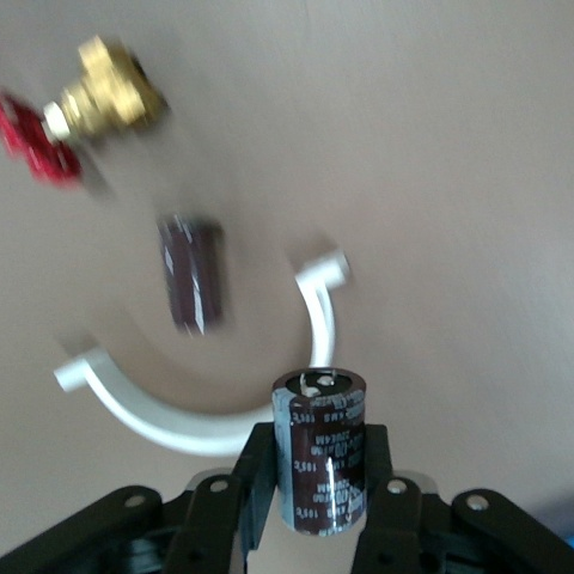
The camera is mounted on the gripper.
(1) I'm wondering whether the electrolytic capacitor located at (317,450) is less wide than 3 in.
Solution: yep
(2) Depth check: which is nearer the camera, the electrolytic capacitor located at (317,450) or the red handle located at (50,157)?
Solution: electrolytic capacitor
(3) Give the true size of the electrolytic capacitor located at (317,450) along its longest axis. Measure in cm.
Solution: 5.2
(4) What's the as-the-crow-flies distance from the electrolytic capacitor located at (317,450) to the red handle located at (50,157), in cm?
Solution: 20.7
